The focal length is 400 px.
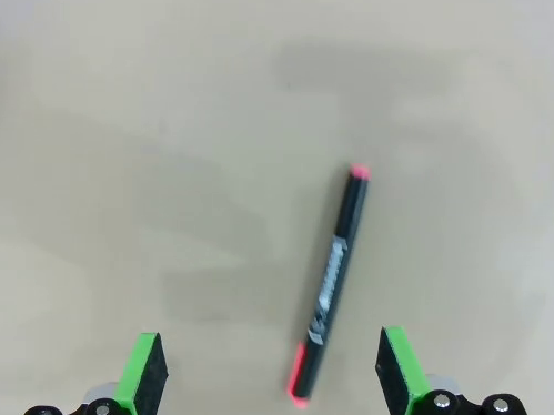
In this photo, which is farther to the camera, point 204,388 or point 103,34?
point 204,388

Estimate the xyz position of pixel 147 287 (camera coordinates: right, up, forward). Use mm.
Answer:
(-67, -41, 198)

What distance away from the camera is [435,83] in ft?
0.57

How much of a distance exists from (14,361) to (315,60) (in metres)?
0.25

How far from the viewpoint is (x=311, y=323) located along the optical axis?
20.1cm

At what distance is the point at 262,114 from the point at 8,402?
26.4cm

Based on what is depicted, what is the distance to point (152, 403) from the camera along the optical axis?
0.11 meters

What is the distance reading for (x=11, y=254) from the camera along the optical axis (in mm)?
191

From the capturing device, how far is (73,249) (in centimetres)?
19.1

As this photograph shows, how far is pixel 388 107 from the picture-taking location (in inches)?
7.00

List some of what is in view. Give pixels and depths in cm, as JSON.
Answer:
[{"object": "pen", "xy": [329, 283], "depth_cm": 19.1}]

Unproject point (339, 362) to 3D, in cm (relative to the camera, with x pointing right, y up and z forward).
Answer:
(3.5, -8.7, 21.4)

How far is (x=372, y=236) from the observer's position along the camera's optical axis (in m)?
0.20

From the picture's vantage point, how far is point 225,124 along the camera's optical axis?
17.8 centimetres

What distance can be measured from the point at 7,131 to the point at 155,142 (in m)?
0.08

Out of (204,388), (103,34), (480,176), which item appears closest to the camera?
(103,34)

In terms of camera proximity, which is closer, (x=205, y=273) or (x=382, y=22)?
(x=382, y=22)

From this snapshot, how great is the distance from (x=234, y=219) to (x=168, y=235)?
34 millimetres
